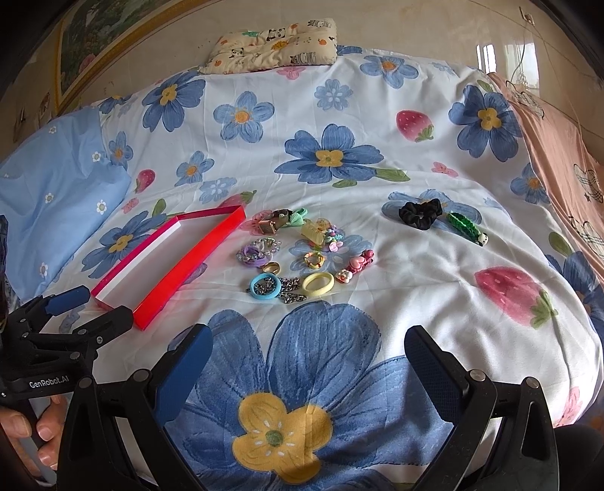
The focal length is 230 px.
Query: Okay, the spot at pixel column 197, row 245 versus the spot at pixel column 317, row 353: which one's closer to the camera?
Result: the spot at pixel column 317, row 353
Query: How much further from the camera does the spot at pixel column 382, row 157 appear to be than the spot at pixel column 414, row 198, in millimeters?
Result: 149 millimeters
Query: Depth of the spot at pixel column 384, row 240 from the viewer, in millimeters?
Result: 309 millimeters
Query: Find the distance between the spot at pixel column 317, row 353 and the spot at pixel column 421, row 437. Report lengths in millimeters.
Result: 112 millimeters
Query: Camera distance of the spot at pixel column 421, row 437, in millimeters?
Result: 114 millimeters
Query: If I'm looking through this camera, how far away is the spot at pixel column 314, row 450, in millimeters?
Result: 126 millimeters
